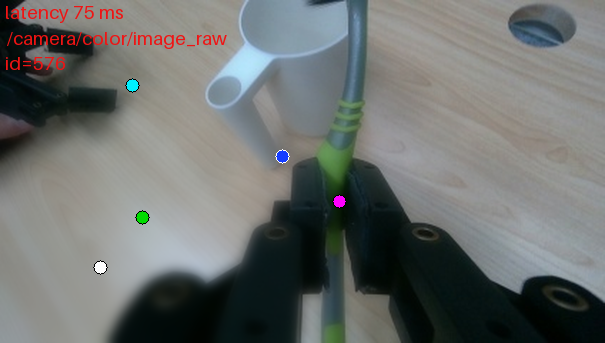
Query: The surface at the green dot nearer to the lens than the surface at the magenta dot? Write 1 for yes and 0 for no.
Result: 0
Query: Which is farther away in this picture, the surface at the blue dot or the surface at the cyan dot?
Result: the surface at the cyan dot
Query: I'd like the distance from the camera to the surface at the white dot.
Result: 24.9 centimetres
